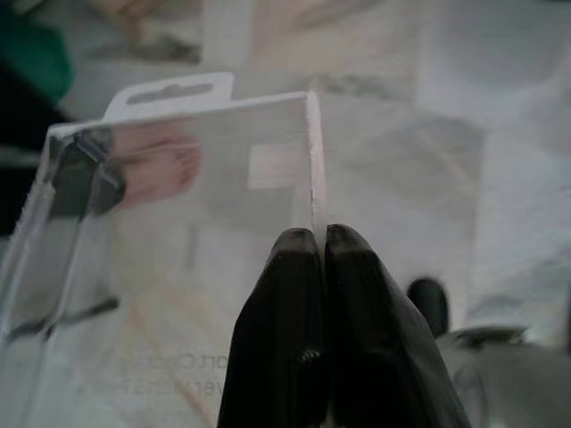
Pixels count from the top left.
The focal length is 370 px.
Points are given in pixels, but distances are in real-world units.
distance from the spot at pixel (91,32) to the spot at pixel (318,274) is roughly 1.01 m
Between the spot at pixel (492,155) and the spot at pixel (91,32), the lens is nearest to the spot at pixel (492,155).
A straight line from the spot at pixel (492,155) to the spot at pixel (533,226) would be 0.14 m long.
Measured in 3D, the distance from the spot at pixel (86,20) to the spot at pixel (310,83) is 0.58 m.
